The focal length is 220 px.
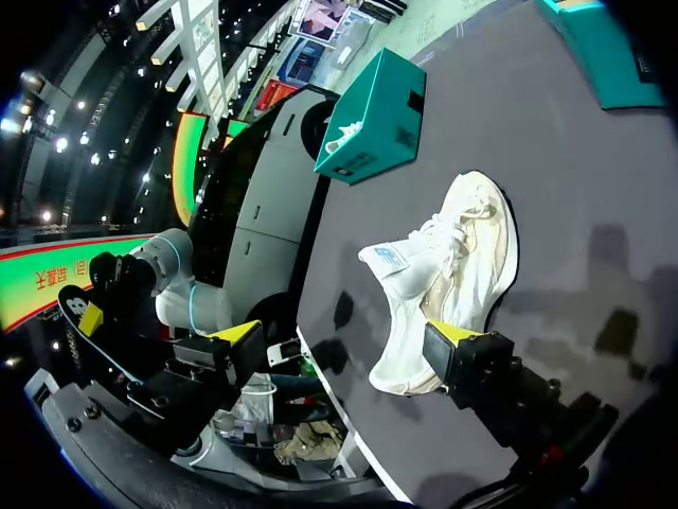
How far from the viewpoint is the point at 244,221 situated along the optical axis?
232.8 centimetres

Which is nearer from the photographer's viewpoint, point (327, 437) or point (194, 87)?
point (327, 437)

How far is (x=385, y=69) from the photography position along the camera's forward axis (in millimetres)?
405

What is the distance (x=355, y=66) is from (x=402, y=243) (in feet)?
18.486

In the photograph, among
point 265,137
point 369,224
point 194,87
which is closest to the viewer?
point 369,224

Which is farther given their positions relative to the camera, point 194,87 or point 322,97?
point 194,87

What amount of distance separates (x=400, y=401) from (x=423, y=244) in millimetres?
283

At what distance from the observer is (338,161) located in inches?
23.16

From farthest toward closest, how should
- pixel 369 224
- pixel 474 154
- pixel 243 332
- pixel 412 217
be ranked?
pixel 369 224
pixel 412 217
pixel 474 154
pixel 243 332

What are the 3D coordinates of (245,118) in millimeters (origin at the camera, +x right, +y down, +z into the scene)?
(-2954, -3772, 5524)

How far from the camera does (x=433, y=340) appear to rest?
0.312 feet

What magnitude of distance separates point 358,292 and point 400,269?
368 mm

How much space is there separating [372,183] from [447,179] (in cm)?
29.5

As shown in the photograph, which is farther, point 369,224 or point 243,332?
point 369,224

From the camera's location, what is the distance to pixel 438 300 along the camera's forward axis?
7.60 inches

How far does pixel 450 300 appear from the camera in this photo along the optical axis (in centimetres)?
19.3

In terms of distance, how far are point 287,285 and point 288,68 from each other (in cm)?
661.0

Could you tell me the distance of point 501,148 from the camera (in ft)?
0.801

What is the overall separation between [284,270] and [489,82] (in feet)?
8.401

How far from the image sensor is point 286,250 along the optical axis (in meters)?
2.555

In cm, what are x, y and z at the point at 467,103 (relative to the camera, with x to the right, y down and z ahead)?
(23.2, -26.3, 31.2)

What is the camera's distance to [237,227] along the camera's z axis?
2.307 meters

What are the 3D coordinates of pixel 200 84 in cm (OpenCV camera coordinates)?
(-434.3, -484.9, 447.3)
